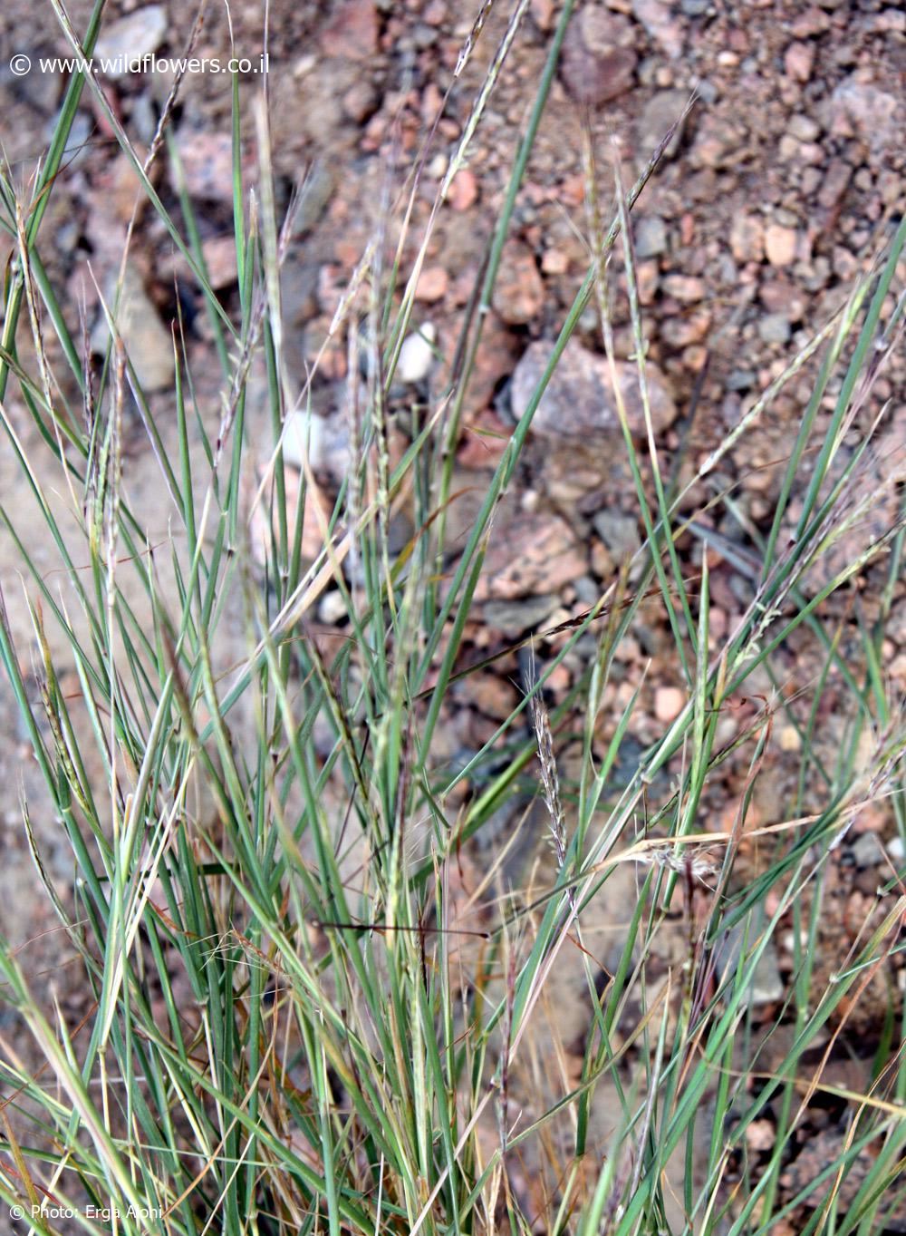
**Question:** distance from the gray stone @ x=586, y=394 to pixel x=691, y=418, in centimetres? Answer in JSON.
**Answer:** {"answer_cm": 4.3}

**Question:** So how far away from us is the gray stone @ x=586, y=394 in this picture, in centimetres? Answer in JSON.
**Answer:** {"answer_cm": 47.9}

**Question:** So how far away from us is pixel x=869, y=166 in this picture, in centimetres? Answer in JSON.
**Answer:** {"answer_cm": 48.0}

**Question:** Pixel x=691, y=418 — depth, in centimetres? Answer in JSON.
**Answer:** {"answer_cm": 48.3}

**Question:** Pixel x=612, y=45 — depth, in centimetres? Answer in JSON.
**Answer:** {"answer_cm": 48.8}

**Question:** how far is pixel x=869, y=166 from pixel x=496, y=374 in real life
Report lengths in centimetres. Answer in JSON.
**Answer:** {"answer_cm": 16.6}

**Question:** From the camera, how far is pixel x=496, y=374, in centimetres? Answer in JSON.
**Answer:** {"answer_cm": 49.2}

